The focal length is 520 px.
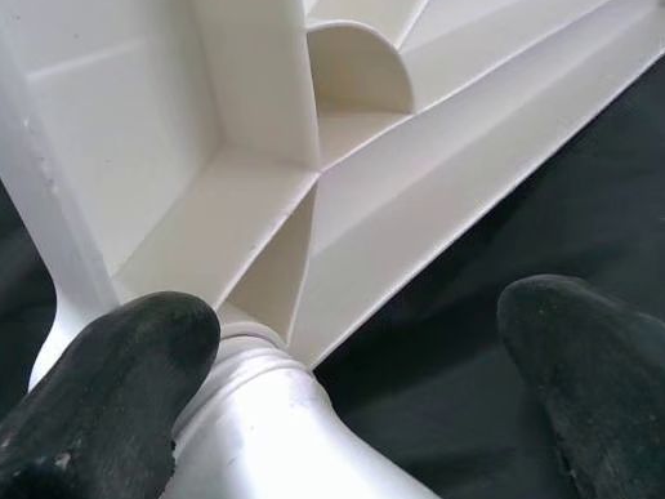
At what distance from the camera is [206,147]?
0.130 m

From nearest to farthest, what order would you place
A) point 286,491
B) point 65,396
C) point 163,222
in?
point 65,396
point 286,491
point 163,222

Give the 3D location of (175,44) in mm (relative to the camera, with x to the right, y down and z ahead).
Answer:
(-35, -45, 114)

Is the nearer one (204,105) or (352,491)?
(352,491)

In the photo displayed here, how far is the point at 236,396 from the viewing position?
98 millimetres

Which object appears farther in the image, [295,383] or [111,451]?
[295,383]

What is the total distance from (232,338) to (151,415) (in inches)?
1.43

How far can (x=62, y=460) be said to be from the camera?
5.4 centimetres

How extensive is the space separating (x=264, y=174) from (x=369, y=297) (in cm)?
6.3

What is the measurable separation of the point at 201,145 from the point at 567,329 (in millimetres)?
91

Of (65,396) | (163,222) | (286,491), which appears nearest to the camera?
(65,396)

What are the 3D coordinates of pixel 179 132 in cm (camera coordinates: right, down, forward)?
(-3.6, -2.8, 12.2)

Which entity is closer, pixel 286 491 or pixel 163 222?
pixel 286 491

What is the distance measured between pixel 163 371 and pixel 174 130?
6.4cm

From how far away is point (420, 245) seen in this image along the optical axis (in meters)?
0.188

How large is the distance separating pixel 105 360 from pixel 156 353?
10 mm

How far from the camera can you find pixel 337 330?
15.9 centimetres

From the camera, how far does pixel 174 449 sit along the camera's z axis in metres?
0.085

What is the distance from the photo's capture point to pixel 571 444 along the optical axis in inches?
3.20

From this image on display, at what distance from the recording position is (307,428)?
0.098 m

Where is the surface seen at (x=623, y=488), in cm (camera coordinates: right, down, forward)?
(3.7, 3.1, 6.8)

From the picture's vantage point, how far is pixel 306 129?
0.116m
